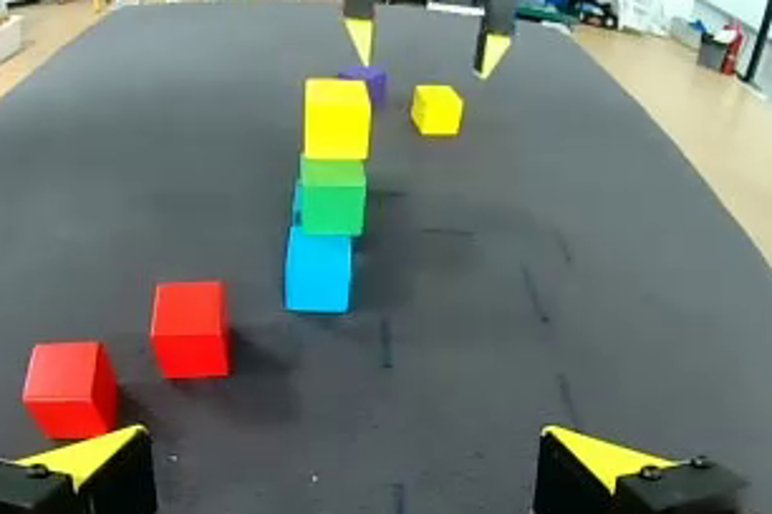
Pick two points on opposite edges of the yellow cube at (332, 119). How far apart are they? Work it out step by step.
True size ≈ 2.9 cm
Opposite edges: (306, 119), (369, 119)
Size in pixels = 369 - 306 = 63 px
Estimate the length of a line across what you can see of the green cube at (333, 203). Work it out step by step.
True size ≈ 3.3 cm
Opposite edges: (333, 162), (333, 233)
Size in pixels = 233 - 162 = 71 px
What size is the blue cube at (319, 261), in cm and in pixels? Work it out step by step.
True size ≈ 3.6 cm
Opposite edges: (319, 235), (319, 311)
Size in pixels = 311 - 235 = 76 px
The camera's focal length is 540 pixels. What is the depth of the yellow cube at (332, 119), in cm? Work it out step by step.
Distance = focal length × true size / size in pixels = 540 × 2.9 / 63 = 24.9 cm
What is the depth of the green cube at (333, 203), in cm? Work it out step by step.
Distance = focal length × true size / size in pixels = 540 × 3.3 / 71 = 25.1 cm
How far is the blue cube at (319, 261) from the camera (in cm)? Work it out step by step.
Distance = focal length × true size / size in pixels = 540 × 3.6 / 76 = 25.6 cm
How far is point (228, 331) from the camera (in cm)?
24.6
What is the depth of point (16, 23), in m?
2.563
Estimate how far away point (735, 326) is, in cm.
26.7
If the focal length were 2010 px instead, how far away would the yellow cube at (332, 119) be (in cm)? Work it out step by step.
Distance = focal length × true size / size in pixels = 2010 × 2.9 / 63 = 92.5 cm
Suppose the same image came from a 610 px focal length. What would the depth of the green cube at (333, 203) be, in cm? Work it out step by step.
Distance = focal length × true size / size in pixels = 610 × 3.3 / 71 = 28.4 cm
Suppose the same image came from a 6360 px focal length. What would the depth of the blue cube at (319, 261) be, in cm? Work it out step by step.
Distance = focal length × true size / size in pixels = 6360 × 3.6 / 76 = 301.3 cm
